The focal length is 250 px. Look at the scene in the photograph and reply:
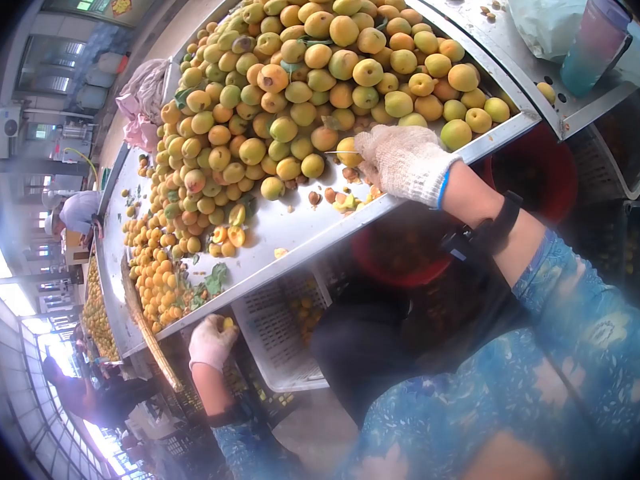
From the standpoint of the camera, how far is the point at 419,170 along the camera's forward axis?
0.233 meters

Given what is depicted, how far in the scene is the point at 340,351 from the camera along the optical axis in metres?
0.350

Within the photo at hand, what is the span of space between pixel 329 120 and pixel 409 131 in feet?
0.570

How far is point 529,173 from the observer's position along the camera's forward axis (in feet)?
1.555

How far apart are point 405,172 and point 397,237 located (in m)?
0.390

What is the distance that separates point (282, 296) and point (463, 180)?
81.5 centimetres

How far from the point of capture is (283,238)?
1.581 ft

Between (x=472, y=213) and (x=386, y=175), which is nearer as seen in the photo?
(x=472, y=213)

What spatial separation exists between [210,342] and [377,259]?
448mm

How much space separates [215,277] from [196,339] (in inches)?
8.71

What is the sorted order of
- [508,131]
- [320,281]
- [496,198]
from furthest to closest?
[320,281]
[508,131]
[496,198]

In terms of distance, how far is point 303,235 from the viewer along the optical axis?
463 mm

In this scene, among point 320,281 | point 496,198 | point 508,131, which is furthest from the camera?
point 320,281

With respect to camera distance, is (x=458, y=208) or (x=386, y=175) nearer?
(x=458, y=208)

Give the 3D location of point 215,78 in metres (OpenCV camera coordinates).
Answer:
(-0.216, -0.324, 0.390)

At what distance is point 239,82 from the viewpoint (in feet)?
1.260

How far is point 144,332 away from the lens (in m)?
0.736

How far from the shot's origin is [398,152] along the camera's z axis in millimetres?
245

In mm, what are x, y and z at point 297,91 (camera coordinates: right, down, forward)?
(-38, -235, 342)

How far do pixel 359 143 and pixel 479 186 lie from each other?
149 mm

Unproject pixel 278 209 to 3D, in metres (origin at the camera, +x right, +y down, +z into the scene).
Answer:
(-0.082, -0.061, 0.485)

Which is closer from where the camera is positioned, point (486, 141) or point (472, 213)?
point (472, 213)

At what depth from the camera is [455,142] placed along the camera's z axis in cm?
29.1
